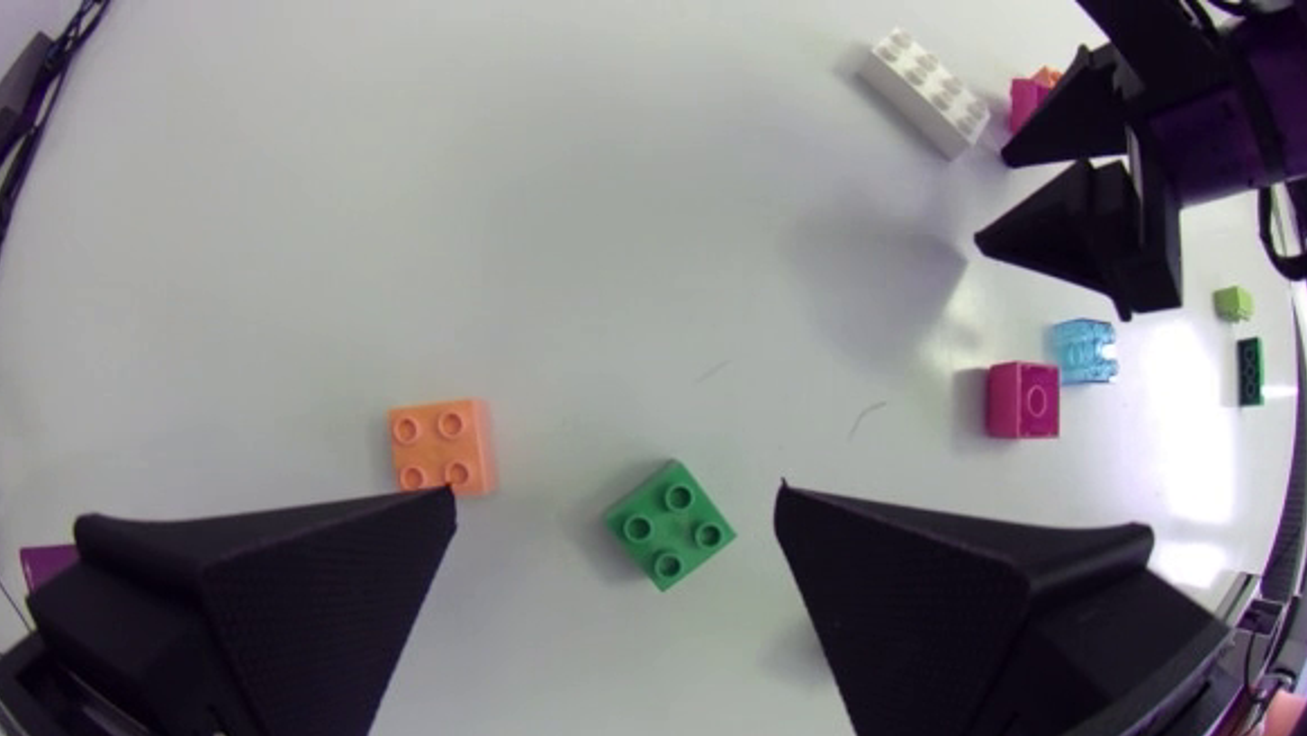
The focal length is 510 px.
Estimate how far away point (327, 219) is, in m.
0.187
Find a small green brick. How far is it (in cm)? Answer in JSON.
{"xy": [671, 530], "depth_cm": 15.6}
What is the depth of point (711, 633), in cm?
17.1
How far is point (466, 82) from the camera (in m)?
0.192
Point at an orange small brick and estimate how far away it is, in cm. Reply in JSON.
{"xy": [442, 442], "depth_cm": 15.7}
